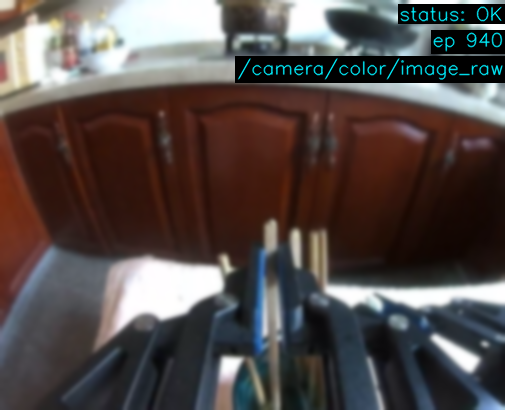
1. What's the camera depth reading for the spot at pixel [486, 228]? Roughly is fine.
Its depth is about 30 inches.
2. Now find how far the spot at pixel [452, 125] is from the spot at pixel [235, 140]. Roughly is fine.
About 25 inches apart.
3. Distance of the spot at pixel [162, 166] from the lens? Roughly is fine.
Depth: 28 inches.
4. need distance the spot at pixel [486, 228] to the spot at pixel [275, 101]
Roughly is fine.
Roughly 40 inches.
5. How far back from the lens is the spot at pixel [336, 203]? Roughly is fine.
Its depth is about 30 inches.
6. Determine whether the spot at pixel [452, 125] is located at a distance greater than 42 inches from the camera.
No
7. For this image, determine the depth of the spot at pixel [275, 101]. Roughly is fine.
Approximately 23 inches.
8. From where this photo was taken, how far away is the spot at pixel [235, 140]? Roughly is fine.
Roughly 26 inches.
